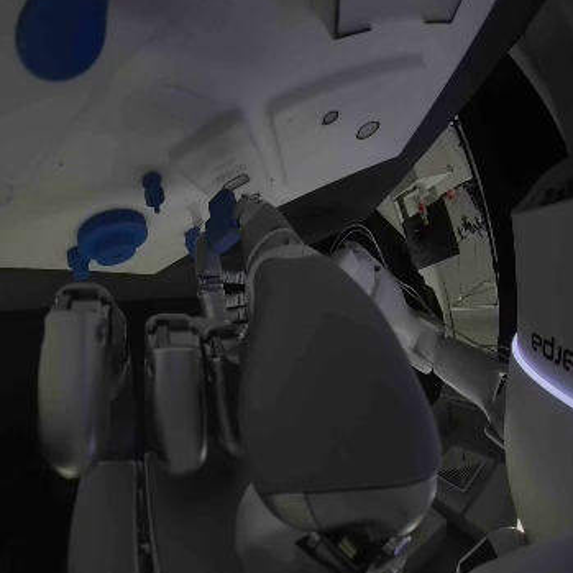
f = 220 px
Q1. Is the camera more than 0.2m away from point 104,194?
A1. no

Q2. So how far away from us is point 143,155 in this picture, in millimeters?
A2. It's 105mm away.

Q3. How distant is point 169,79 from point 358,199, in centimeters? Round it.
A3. Roughly 39cm in a straight line.

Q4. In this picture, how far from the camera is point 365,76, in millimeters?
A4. Close to 113mm.

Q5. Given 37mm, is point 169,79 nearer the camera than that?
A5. no

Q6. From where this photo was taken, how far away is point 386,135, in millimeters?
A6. It's about 192mm away.

